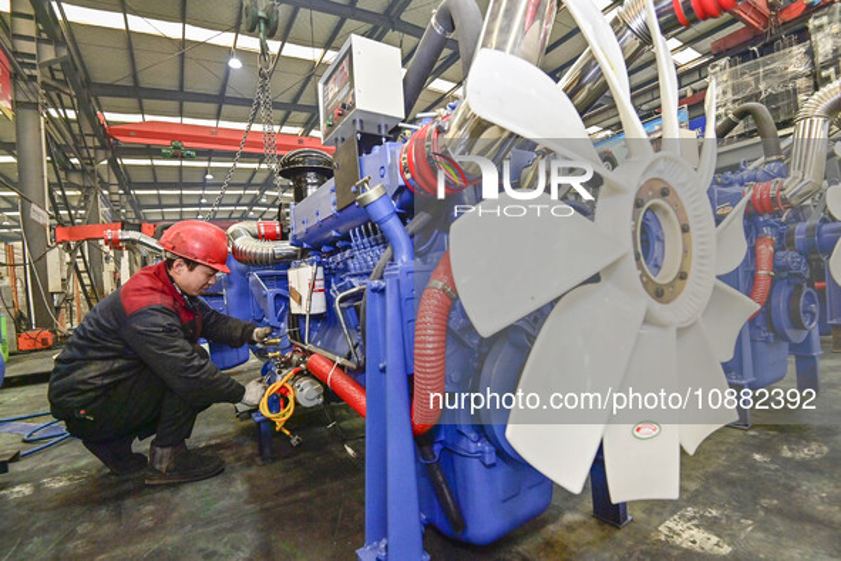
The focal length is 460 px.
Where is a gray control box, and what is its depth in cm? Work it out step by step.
Location: (360, 90)
Endpoints: (336, 144), (382, 43)
Span in pixels = sqrt((382 - 336)**2 + (144 - 43)**2) = 111 px
True span ~ 41.9 cm
Depth = focal length * true span / span in pixels = 460 * 41.9 / 111 = 173.6 cm
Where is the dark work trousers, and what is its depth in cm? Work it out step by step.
Location: (135, 413)
Endpoints: (57, 416), (205, 407)
Span in pixels = sqrt((205 - 57)**2 + (416 - 407)**2) = 148 px
True span ~ 65.2 cm
Depth = focal length * true span / span in pixels = 460 * 65.2 / 148 = 202.6 cm
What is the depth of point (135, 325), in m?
1.831
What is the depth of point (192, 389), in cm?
187.5
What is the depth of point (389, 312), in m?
1.194
